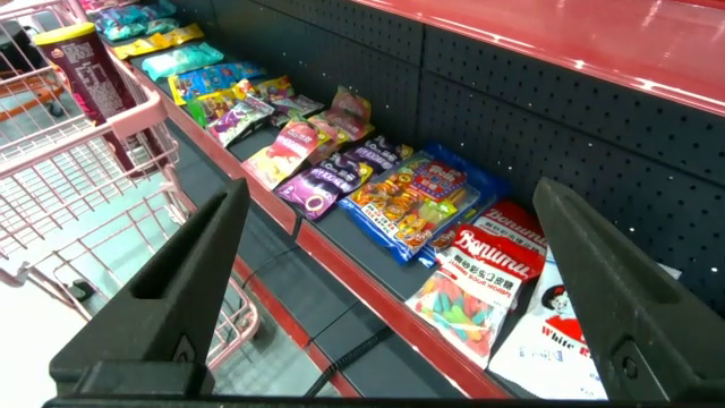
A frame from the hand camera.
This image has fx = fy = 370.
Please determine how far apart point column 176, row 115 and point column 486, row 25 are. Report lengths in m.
0.904 meters
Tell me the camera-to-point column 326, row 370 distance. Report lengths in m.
0.885 meters
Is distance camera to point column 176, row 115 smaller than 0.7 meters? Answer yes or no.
no
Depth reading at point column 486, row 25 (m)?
0.214 meters
